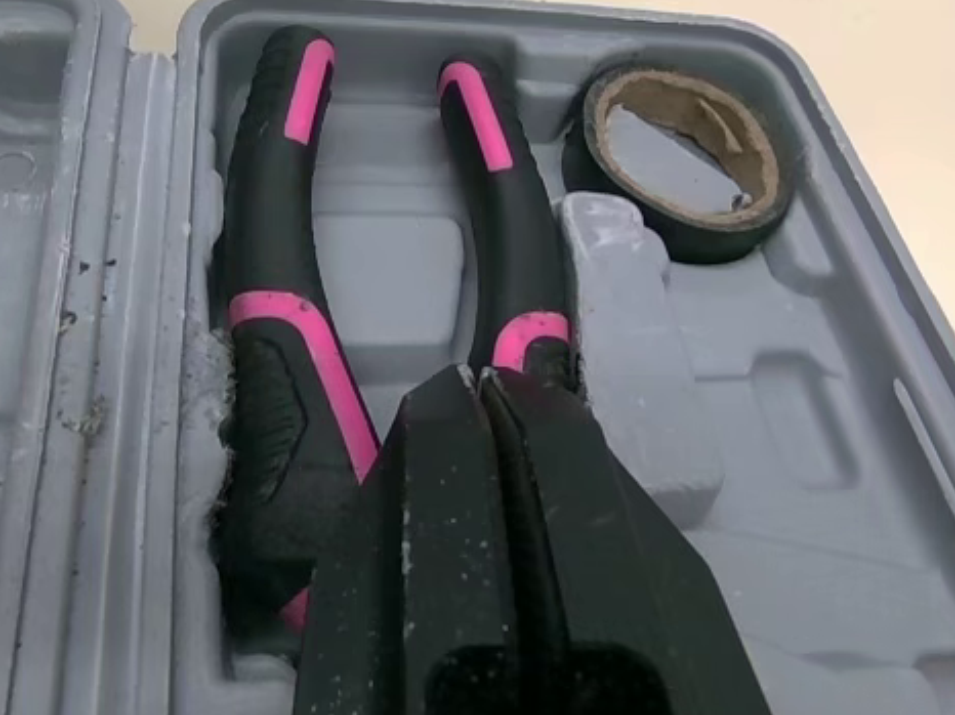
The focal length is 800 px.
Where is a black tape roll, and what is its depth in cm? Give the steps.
Position in the image: (677, 101)
Endpoints: (585, 98), (776, 226)
Span in pixels = √((776 − 585)² + (226 − 98)²) = 230 px
Physical span ≈ 4.1 cm
Distance from the camera = focal length × physical span / span in pixels = 800 × 4.1 / 230 = 14.3 cm
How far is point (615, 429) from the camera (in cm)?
11.0
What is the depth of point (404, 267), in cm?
12.9
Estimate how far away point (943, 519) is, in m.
0.114
